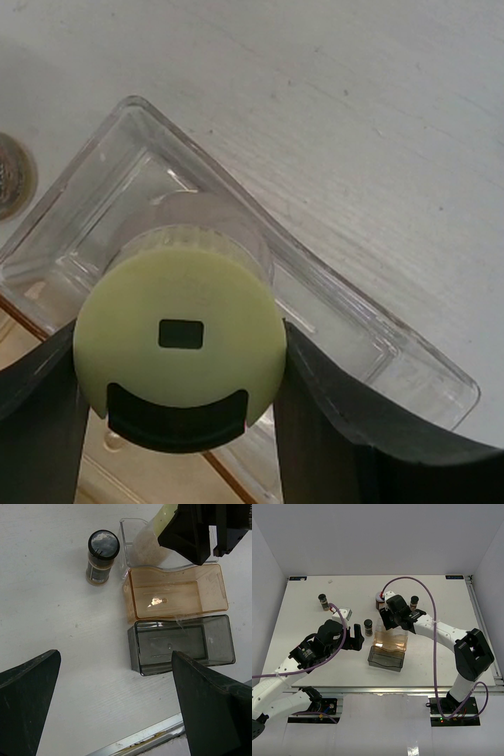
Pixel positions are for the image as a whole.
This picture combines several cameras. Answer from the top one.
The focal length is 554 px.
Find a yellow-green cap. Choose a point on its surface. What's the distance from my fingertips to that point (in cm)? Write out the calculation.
Where the fingertips would meet: at (184, 334), depth: about 14.9 cm
Yellow-green cap: at (176, 328), depth: about 12.0 cm
Ahead = object depth - fingertip depth = 12.0 - 14.9 = -2.9 cm
Right of the fingertips: about 0.0 cm
Down from the fingertips: about -0.5 cm
Total distance = sqrt(ahead^2 + right^2 + down^2) = sqrt((-2.9)^2 + 0.0^2 + (-0.5)^2) = 2.9 cm
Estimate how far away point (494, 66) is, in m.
0.243
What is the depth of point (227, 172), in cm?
24.5
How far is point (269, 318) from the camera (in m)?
0.121
